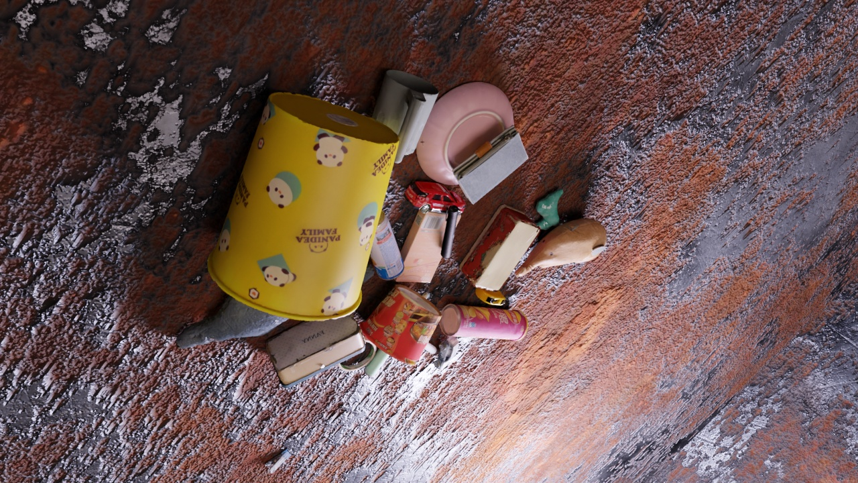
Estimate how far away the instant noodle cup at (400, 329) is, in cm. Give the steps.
Edge pixels: (360, 323), (417, 360)
True size ≈ 13.2 cm
Apparent size = √((417 − 360)² + (360 − 323)²) = 68 px
Focal length ≈ 620 px
Distance = focal length × true size ÷ apparent size = 620 × 13.2 ÷ 68 = 120.4 cm
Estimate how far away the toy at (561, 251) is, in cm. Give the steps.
Edge pixels: (519, 267), (605, 248)
True size ≈ 19.0 cm
Apparent size = √((605 − 519)² + (267 − 248)²) = 88 px
Distance = focal length × true size ÷ apparent size = 620 × 19.0 ÷ 88 = 133.9 cm
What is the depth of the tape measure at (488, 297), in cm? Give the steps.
Edge pixels: (475, 295), (506, 299)
True size ≈ 6.6 cm
Apparent size = √((506 − 475)² + (299 − 295)²) = 31 px
Distance = focal length × true size ÷ apparent size = 620 × 6.6 ÷ 31 = 132.0 cm
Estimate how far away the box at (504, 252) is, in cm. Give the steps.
Edge pixels: (524, 214), (475, 287)
True size ≈ 17.7 cm
Apparent size = √((524 − 475)² + (287 − 214)²) = 88 px
Distance = focal length × true size ÷ apparent size = 620 × 17.7 ÷ 88 = 124.7 cm
